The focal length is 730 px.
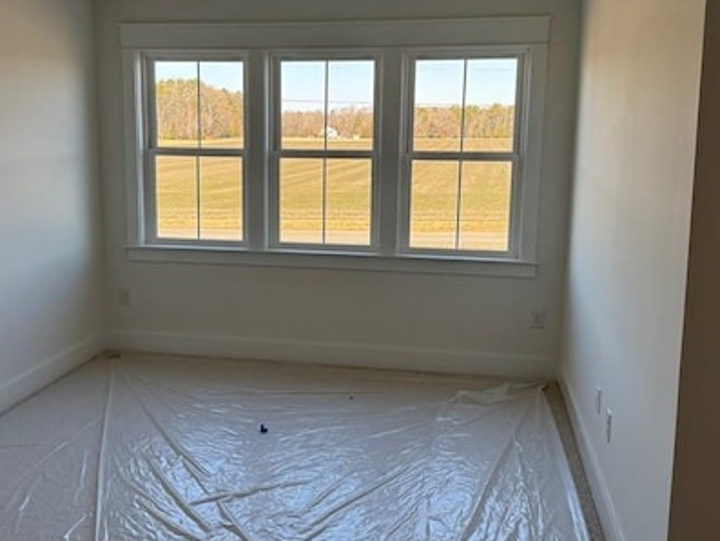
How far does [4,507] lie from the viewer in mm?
2854

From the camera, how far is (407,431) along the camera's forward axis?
145 inches

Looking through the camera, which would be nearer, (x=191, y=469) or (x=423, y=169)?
(x=191, y=469)

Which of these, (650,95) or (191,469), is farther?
(191,469)

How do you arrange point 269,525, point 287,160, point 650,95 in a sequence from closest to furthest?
point 650,95
point 269,525
point 287,160

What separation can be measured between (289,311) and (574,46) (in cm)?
230

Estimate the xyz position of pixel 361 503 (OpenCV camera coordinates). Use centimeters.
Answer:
(0, 94, 299)

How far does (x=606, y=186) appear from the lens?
3093 millimetres

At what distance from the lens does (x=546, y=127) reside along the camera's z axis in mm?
4268

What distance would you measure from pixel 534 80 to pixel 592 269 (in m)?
1.33

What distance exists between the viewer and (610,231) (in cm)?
300

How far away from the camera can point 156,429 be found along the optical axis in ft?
11.8

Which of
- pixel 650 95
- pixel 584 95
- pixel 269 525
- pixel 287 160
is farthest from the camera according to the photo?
pixel 287 160

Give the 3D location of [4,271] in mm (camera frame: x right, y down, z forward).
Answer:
(-1868, 5, 3733)

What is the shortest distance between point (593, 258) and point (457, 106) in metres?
1.42

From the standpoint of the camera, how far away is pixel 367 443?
3.54m

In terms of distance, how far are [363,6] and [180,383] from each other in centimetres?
246

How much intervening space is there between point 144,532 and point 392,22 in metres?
3.03

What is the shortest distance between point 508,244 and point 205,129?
2029 mm

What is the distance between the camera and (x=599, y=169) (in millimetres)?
3303

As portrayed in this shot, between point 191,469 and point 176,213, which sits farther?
point 176,213

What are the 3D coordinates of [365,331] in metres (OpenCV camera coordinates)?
(0.03, 0.38, 4.63)

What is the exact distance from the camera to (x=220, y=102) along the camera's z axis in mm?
4566
